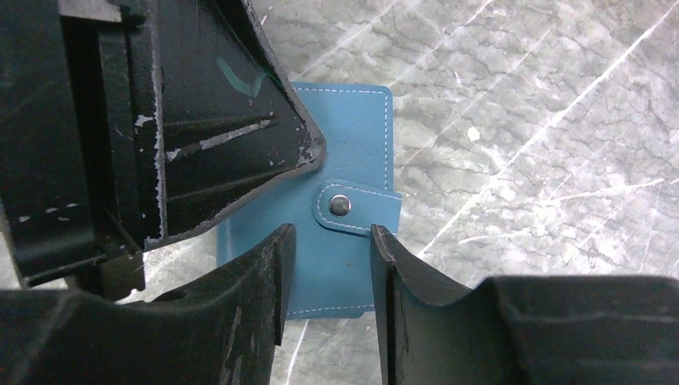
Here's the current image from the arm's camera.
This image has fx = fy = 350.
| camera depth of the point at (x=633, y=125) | 8.3 inches |
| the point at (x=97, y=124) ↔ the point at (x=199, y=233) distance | 1.5 inches |
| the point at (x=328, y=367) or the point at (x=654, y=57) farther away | the point at (x=654, y=57) |
